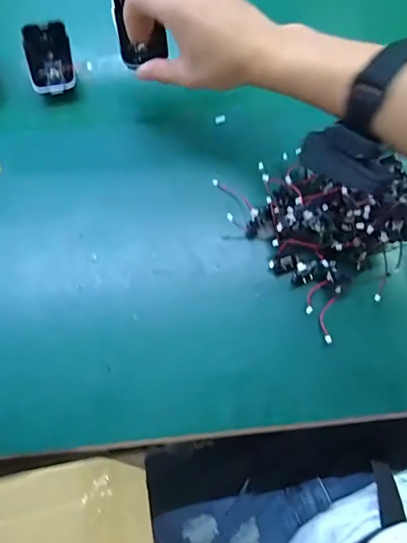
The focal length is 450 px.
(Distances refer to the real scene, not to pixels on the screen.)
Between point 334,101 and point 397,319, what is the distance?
0.192 m

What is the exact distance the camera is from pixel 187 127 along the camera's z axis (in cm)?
46.3

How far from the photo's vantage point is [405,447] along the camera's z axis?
50.0 cm

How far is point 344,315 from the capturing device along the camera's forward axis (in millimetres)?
401

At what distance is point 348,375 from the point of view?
0.392 m

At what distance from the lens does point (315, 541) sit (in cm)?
42.7

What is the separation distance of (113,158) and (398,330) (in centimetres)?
31.0

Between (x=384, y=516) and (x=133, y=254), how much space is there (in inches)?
13.26

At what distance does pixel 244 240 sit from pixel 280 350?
0.106 metres

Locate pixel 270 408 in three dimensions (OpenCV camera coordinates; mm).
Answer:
(56, 115, 379)

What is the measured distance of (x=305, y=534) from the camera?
1.434ft

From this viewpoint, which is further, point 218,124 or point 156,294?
point 218,124

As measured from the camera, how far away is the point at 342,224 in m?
0.409

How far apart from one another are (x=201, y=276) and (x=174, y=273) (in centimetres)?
2.4

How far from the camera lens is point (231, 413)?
0.371 m

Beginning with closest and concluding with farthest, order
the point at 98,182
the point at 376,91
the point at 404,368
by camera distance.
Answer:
the point at 376,91
the point at 404,368
the point at 98,182

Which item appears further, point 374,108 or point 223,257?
point 223,257

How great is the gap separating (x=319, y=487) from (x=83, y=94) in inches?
18.71

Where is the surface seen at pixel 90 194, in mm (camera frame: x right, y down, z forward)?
(-108, -73, 430)

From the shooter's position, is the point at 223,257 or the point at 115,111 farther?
the point at 115,111

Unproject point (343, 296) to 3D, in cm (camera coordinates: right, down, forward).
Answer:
(12.5, 2.2, 40.1)

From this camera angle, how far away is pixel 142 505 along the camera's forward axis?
389mm

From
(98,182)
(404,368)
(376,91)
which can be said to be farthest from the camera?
(98,182)
